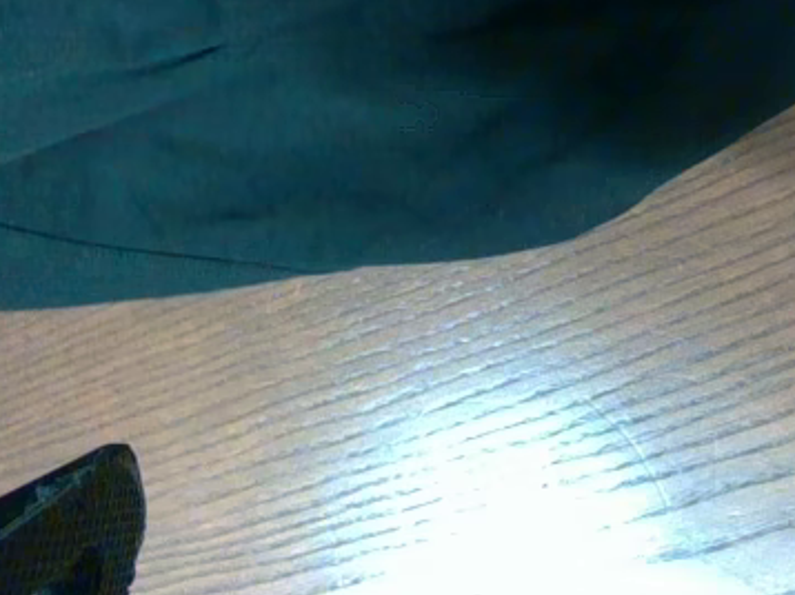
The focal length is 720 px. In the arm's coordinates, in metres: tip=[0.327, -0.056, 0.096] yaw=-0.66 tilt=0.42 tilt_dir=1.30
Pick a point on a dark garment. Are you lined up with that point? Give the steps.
Dark garment: pixel (189, 69)
Where the gripper would land: (564, 354)
Offset right in the picture ~ -0.110 m
Offset up in the picture ~ 0.082 m
Picture right, in the arm's axes = (cos(yaw), sin(yaw)) = (cos(-0.66), sin(-0.66)) = (0.790, -0.613)
Picture up, in the arm's axes = (-sin(yaw), cos(yaw)) = (0.613, 0.790)
Move = offset right * picture right + offset up * picture up = -0.110 * (0.790, -0.613) + 0.082 * (0.613, 0.790) = (-0.037, 0.132) m
Goal = tip + move = (0.327, -0.056) + (-0.037, 0.132) = (0.290, 0.076) m
Length of the move = sqrt((-0.037)**2 + 0.132**2) = 0.137 m
Lined up (within 0.02 m)? 0.137 >= 0.02, so no
